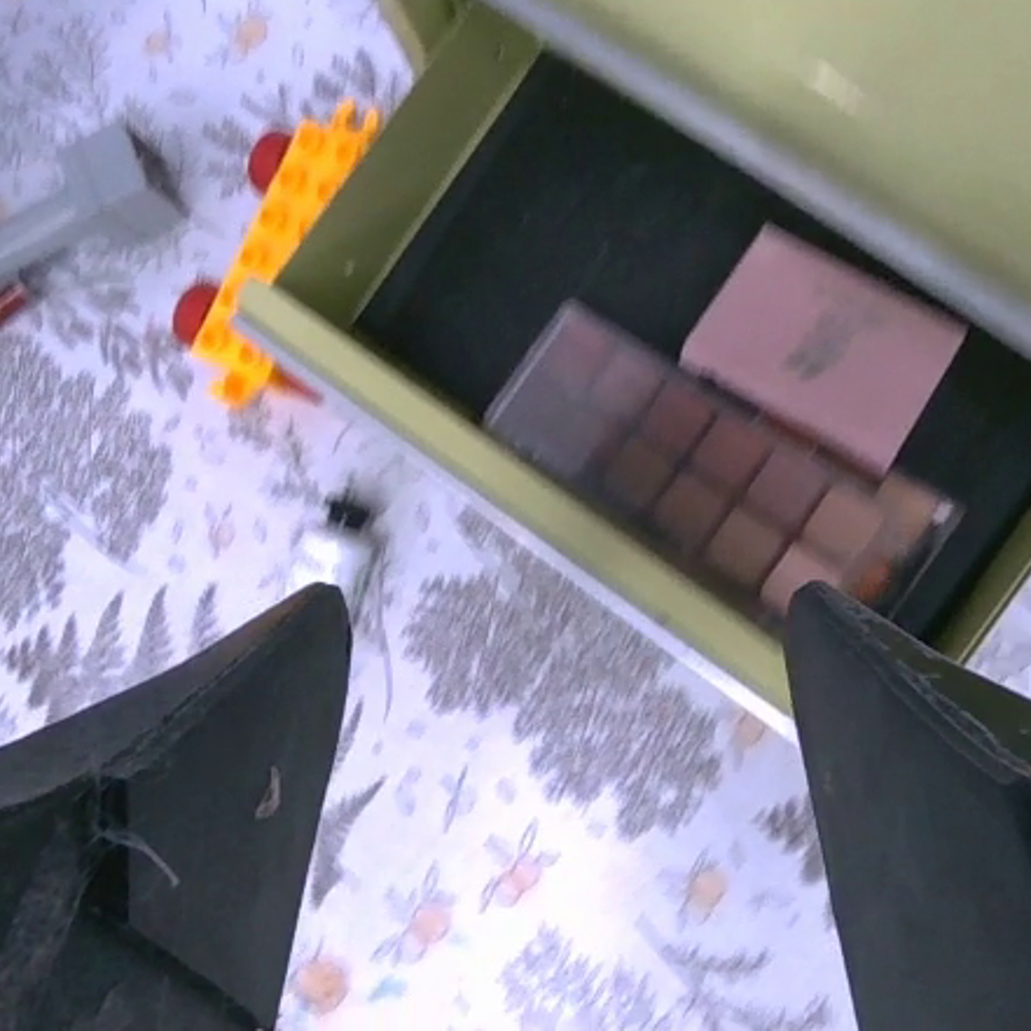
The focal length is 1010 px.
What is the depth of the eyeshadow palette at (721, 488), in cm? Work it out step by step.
Real span ≈ 14.4 cm
Edges: (513, 379), (908, 587)
Apparent span = sqrt((908 - 513)^2 + (587 - 379)^2) = 446 px
Distance = focal length * real span / apparent span = 1010 * 14.4 / 446 = 32.6 cm
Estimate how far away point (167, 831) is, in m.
0.08
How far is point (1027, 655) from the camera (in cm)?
32.8
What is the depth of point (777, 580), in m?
0.30
